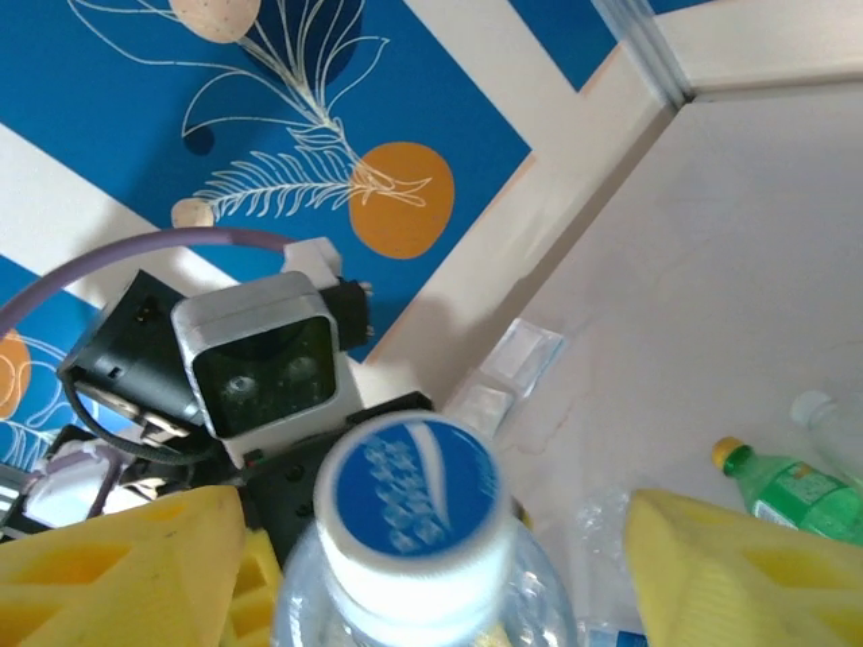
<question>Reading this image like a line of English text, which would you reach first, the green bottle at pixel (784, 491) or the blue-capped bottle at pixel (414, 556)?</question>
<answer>The blue-capped bottle</answer>
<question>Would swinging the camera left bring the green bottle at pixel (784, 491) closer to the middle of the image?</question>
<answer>No</answer>
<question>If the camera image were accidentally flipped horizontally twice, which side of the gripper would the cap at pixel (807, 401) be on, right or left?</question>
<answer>Right</answer>
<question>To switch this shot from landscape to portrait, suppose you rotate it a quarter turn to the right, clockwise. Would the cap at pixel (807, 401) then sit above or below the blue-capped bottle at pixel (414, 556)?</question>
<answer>Below</answer>
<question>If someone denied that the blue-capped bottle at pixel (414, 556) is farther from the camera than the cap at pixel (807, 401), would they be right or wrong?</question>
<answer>Right</answer>
